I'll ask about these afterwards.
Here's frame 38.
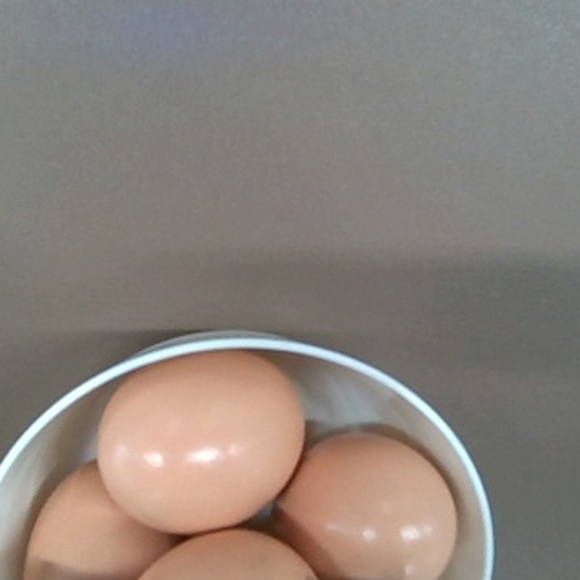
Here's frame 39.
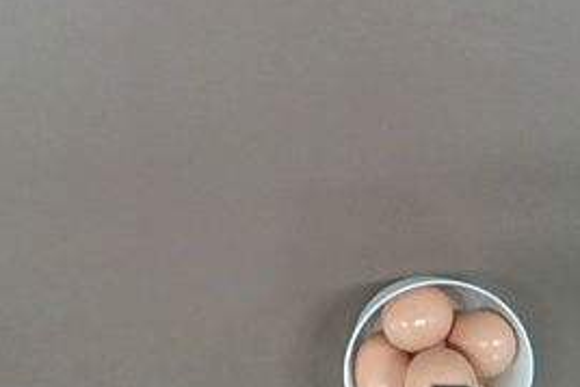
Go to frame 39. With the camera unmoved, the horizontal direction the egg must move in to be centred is left.
